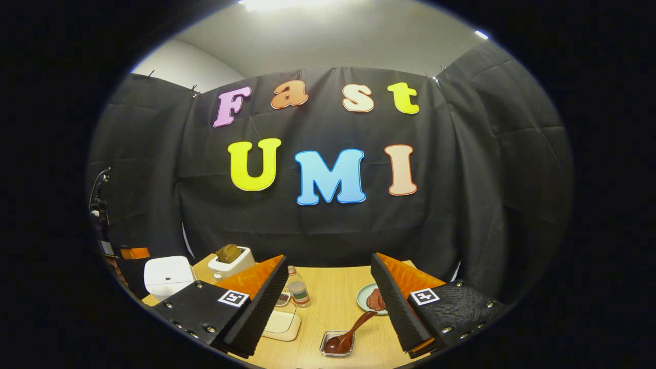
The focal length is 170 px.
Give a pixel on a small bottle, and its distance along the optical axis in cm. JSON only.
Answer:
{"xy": [297, 289], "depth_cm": 41.1}

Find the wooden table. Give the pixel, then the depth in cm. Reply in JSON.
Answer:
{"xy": [332, 303], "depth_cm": 45.2}

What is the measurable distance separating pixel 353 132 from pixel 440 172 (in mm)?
548

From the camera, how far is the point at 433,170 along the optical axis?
77.8 centimetres

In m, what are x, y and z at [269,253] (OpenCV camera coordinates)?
(-0.344, 0.428, 0.833)

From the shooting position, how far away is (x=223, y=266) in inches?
17.90

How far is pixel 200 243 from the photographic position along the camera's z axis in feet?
2.669

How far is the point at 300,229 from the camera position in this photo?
32.52 inches

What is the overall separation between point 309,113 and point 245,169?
51.0cm

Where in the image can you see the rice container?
(280, 323)

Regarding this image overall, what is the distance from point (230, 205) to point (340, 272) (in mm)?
739

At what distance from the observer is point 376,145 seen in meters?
0.819

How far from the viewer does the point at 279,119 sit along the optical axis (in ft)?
2.805

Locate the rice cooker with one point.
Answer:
(166, 274)

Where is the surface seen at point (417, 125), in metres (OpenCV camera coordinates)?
(0.521, -0.413, 0.803)

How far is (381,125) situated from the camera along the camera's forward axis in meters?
0.823

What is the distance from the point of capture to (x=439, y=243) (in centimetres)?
73.2

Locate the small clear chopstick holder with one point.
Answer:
(335,344)

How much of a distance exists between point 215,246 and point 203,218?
0.776 ft
